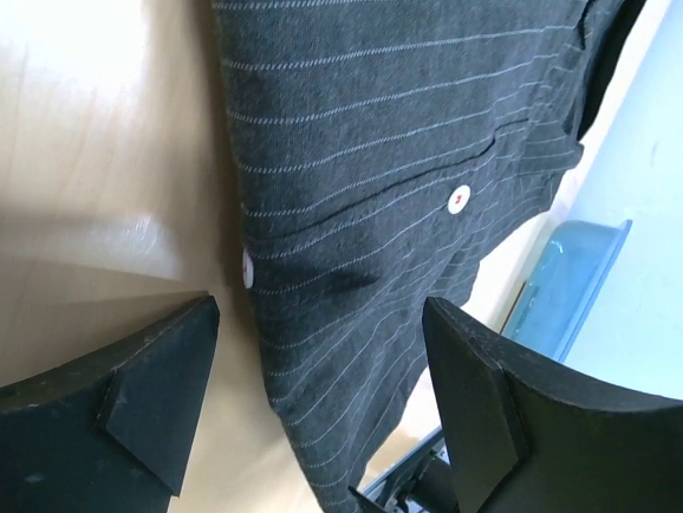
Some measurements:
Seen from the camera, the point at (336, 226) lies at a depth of 0.131 metres.
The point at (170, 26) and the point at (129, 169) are 0.033 metres apart.
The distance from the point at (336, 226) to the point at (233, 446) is 0.123 metres.
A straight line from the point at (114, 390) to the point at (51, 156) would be 0.048 metres long.
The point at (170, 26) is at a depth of 0.100 metres.
